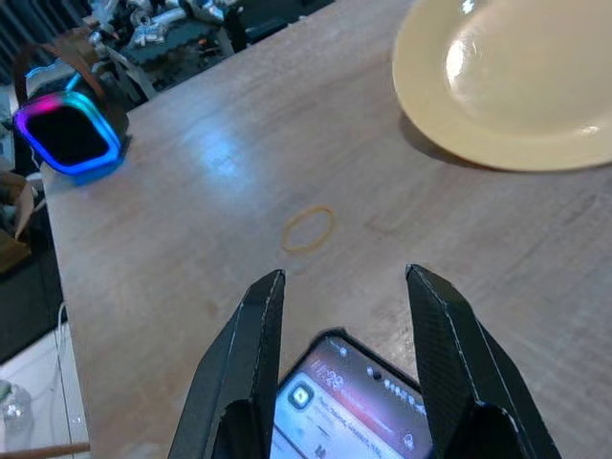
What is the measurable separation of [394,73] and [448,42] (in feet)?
0.18

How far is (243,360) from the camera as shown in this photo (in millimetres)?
73

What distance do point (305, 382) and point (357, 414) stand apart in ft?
0.09

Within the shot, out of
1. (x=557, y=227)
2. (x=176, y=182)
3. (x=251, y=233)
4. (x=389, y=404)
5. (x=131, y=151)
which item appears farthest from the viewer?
(x=131, y=151)

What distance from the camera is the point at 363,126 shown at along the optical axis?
0.34 metres

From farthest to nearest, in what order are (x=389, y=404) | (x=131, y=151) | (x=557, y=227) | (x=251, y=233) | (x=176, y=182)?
(x=131, y=151) > (x=176, y=182) > (x=251, y=233) > (x=557, y=227) > (x=389, y=404)

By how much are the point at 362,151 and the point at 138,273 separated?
203 millimetres

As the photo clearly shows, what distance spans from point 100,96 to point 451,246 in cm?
40.0

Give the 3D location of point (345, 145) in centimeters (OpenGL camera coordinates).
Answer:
(3.1, 7.0, -32.9)

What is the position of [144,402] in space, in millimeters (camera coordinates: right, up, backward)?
(-94, -100, -220)

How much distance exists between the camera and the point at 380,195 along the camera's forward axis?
0.27 metres

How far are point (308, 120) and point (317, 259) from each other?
0.18 metres

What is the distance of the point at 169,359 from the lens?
0.23 m

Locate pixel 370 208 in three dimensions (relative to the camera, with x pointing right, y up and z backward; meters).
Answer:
(0.042, 0.013, -0.268)

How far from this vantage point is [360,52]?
1.484 feet

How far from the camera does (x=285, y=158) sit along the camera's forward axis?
34.5 centimetres

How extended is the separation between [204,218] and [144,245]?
0.180 ft

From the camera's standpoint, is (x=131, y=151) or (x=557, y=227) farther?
(x=131, y=151)

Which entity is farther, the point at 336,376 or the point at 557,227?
the point at 557,227

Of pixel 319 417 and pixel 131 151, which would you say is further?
pixel 131 151

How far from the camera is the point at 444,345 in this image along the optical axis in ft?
0.26

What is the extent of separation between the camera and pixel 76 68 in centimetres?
40.0

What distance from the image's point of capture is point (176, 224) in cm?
32.8
